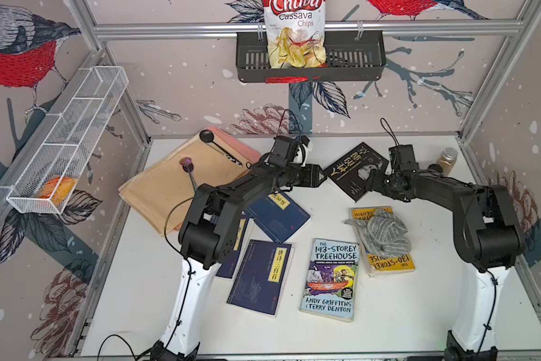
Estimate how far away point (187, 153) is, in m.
1.189
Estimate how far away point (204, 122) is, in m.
1.238
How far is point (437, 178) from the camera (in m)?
0.722
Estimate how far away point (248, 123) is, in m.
1.247
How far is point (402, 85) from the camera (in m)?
1.149
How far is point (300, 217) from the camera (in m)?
0.996
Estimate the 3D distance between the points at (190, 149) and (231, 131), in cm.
16.7
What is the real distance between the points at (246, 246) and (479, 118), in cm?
91.8
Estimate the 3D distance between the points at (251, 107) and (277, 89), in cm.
11.7
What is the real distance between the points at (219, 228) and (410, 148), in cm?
53.2
